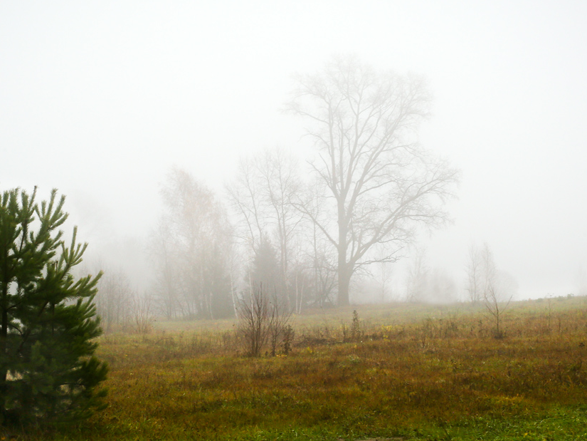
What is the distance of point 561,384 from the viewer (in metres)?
12.1

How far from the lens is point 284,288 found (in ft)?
147

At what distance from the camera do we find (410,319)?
2813 centimetres

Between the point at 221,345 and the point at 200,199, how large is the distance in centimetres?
2688

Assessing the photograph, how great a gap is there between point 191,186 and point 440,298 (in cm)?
4040

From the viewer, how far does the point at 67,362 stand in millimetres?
8715

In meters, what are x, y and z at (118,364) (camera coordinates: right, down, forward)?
(-5.89, 4.87, 17.37)

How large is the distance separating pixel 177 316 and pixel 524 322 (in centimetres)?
3302

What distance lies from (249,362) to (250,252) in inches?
1119

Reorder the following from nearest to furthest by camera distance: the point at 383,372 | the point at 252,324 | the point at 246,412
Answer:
the point at 246,412 → the point at 383,372 → the point at 252,324

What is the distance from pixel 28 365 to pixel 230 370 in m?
7.57

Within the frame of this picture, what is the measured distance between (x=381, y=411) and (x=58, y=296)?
652cm

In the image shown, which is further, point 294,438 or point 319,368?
point 319,368

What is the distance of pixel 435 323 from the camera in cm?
2391

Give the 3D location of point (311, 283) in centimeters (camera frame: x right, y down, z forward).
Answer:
(151, 549, 4499)

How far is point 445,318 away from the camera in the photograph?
2700 centimetres

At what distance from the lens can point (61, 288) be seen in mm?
9003

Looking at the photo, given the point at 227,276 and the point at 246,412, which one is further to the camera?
the point at 227,276

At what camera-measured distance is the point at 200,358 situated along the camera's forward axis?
18.0 m

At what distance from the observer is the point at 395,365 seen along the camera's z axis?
15104 mm

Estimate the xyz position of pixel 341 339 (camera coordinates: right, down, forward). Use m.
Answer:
(1.96, 4.90, 21.23)

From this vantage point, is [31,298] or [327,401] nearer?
[31,298]

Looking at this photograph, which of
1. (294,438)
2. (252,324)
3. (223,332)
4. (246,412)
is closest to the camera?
(294,438)
